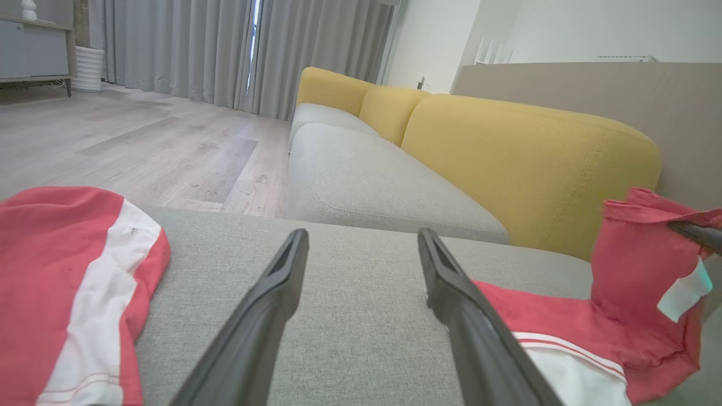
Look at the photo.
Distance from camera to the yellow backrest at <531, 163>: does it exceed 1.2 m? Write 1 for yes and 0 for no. 0
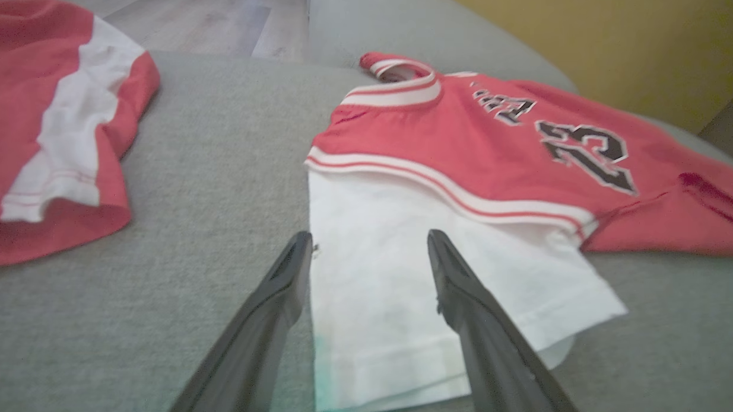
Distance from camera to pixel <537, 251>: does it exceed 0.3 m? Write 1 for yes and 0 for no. 0
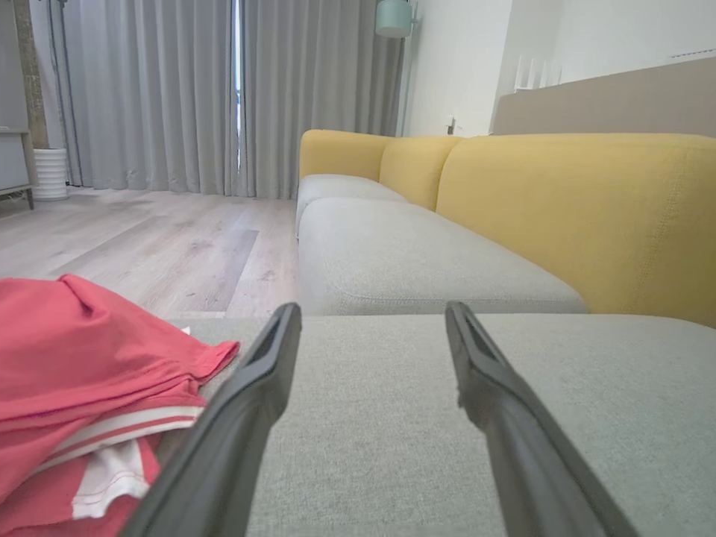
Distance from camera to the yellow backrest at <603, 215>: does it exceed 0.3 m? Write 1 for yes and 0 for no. 1
